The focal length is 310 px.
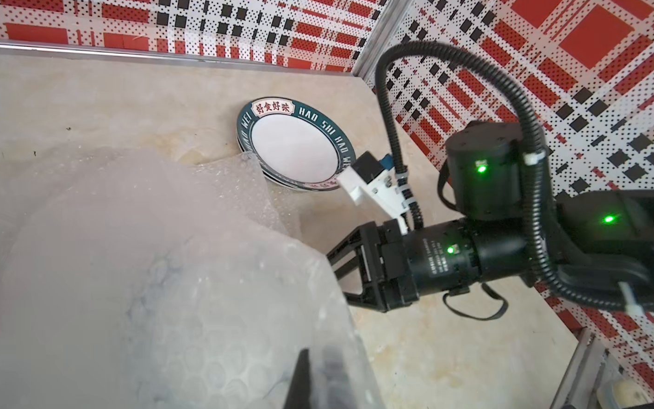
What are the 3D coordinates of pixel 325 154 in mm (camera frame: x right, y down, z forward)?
(-4, -82, 545)

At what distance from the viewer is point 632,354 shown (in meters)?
0.581

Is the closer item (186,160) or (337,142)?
(186,160)

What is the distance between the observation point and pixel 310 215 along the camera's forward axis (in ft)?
1.518

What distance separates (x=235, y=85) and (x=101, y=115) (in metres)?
0.239

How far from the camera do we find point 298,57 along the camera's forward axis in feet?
2.413

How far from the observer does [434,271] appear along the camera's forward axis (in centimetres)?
26.4

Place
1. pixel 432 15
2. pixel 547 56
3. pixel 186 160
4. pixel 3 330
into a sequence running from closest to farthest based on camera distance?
pixel 3 330
pixel 186 160
pixel 547 56
pixel 432 15

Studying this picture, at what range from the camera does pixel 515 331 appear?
1.722 ft

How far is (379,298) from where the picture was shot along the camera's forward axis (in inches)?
10.21

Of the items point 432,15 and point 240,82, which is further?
point 432,15

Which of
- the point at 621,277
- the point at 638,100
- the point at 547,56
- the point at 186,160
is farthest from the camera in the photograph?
the point at 547,56

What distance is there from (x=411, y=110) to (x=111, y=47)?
2.144ft

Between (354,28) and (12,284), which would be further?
(354,28)

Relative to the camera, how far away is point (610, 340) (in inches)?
23.62

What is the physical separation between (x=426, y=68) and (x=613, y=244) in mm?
630

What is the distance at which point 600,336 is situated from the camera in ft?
1.998

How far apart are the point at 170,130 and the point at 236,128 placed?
9.3 centimetres

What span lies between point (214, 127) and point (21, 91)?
0.237 m

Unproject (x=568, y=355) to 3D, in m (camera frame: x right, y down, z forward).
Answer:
(0.406, 0.236, 0.551)

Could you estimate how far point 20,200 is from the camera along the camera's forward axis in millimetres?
303

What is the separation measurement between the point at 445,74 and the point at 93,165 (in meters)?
0.705

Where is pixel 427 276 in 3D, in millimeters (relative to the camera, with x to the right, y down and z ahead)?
(83, 55, 265)
